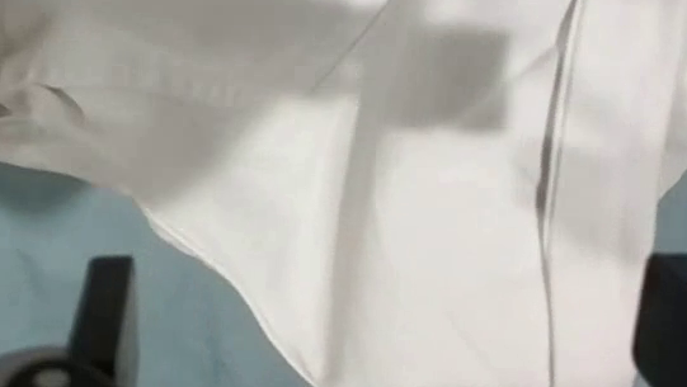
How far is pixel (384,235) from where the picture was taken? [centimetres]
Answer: 33 cm
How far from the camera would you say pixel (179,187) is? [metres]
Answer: 0.34 m
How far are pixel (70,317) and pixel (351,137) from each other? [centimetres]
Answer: 17 cm
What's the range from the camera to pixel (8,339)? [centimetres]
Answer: 42 cm
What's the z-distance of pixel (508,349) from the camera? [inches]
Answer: 12 in
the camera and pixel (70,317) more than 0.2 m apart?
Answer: yes
